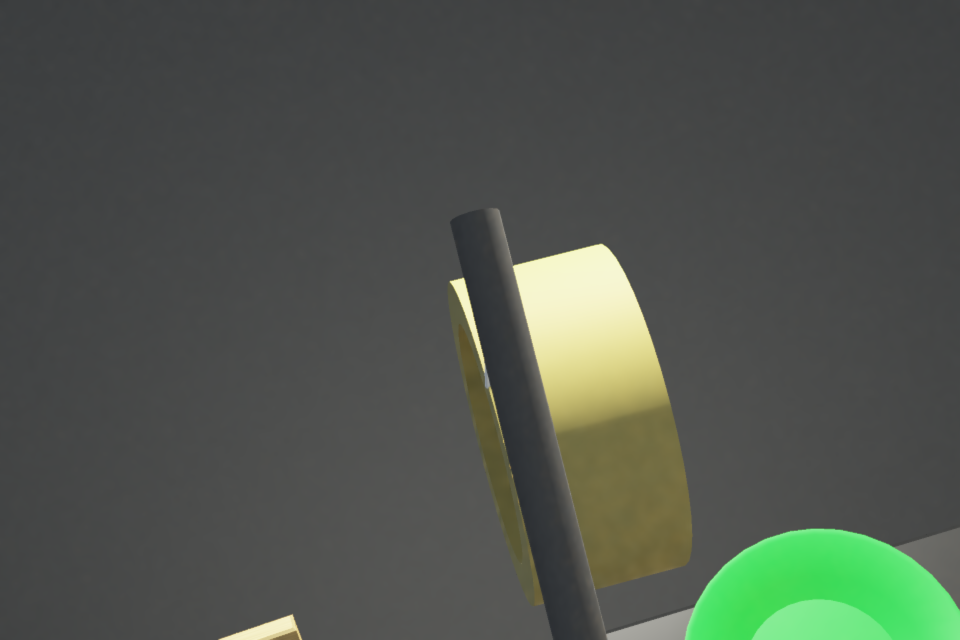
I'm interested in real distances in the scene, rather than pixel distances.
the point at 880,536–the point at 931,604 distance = 0.67 metres.
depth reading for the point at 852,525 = 1.45 metres.
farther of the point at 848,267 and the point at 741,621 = The point at 848,267.
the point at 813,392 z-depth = 1.50 metres.
